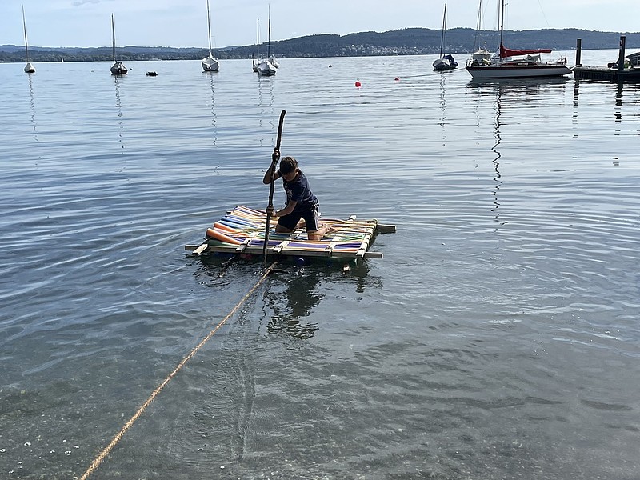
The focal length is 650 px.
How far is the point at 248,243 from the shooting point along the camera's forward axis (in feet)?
37.8

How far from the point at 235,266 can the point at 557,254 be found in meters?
5.77

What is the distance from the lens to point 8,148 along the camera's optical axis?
27.3 meters

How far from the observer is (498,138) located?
27219 millimetres

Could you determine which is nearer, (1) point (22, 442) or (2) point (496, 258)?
(1) point (22, 442)

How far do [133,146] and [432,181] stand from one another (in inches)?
569

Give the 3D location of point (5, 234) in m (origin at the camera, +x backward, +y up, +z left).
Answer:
(-13.84, 0.11, 6.72)

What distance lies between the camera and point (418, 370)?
7.77 metres

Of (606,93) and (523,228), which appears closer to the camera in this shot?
(523,228)

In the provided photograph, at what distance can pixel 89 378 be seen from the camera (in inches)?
305

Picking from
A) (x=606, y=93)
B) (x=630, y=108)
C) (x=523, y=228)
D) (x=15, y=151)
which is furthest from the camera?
(x=606, y=93)

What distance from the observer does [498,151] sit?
23672 millimetres

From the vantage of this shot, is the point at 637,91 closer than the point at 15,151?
No

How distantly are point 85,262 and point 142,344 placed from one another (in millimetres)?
4029

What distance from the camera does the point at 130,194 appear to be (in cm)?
1769

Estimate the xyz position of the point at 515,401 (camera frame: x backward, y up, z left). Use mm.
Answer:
(-7090, -1764, -2140)

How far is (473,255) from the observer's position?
38.7ft

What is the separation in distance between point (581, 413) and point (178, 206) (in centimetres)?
1165

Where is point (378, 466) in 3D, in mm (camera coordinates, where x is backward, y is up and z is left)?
(-6113, -2132, -547)

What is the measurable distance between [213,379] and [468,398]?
2.95 meters

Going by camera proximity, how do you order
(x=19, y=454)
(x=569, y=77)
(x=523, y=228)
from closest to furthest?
1. (x=19, y=454)
2. (x=523, y=228)
3. (x=569, y=77)

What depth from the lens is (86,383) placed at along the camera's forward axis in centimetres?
766

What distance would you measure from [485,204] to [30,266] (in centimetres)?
1009
